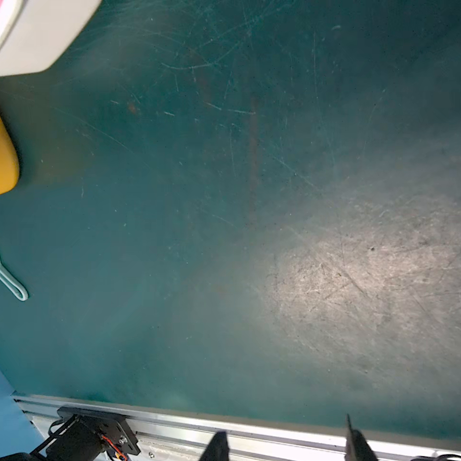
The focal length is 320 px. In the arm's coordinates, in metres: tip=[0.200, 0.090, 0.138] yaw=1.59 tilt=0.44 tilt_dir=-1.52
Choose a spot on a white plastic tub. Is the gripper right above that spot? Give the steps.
White plastic tub: at (35, 29)
Spot straight below the gripper: (374, 266)
Offset right in the picture ≈ -0.203 m
Offset up in the picture ≈ 0.121 m
Picture right, in the arm's axes = (cos(yaw), sin(yaw)) = (cos(1.59), sin(1.59)) = (-0.019, 1.000)
Picture up, in the arm's axes = (-sin(yaw), cos(yaw)) = (-1.000, -0.019)
Move = offset right * picture right + offset up * picture up = -0.203 * (-0.019, 1.000) + 0.121 * (-1.000, -0.019) = (-0.117, -0.205) m
Target = tip + move = (0.200, 0.090) + (-0.117, -0.205) = (0.083, -0.115) m
Distance to move = sqrt((-0.117)^2 + (-0.205)^2) = 0.236 m
Lined up (within 0.02 m)? 0.236 >= 0.02, so no
